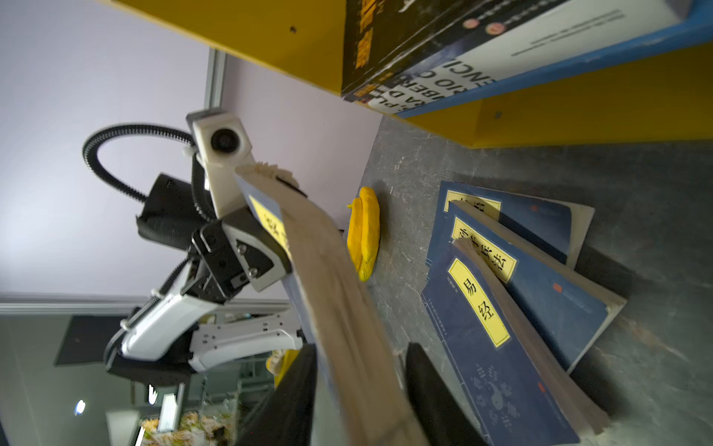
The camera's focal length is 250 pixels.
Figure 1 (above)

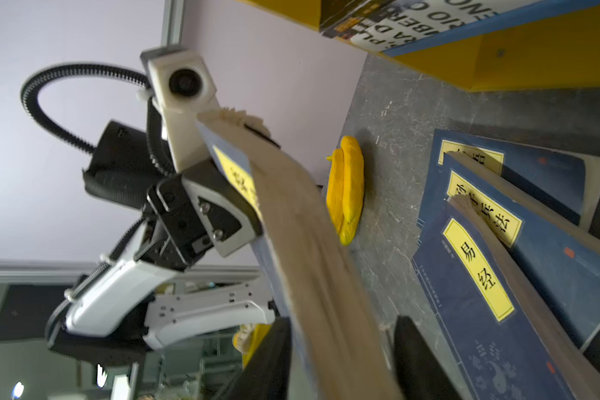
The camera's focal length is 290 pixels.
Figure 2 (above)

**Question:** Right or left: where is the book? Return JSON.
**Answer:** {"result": "right"}

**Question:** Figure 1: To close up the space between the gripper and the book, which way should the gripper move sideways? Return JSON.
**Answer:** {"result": "right"}

